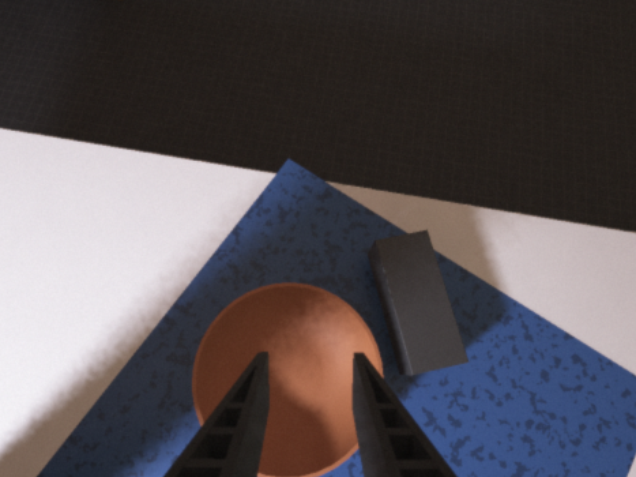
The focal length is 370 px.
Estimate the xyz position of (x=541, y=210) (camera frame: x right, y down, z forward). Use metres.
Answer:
(0.623, -0.069, 1.064)

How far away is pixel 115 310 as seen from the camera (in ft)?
1.083

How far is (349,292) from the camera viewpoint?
1.131ft

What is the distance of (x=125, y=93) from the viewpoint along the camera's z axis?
1143 millimetres

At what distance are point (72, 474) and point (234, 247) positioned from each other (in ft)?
0.760

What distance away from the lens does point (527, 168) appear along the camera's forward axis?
3.638 ft

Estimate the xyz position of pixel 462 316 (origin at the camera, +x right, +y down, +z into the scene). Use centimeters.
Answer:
(13.3, 7.5, 34.1)

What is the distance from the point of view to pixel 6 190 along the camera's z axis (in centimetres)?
36.6

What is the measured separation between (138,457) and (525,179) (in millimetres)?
1148

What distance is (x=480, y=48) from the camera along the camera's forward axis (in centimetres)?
125.2

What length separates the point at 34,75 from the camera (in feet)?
3.781

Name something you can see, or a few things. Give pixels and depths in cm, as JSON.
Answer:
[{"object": "box", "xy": [416, 304], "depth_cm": 30.2}, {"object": "bowl", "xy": [298, 374], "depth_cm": 31.4}]

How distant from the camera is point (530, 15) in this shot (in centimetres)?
130.6
